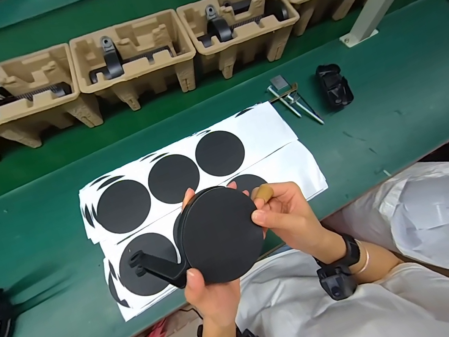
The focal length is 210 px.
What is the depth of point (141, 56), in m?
0.420
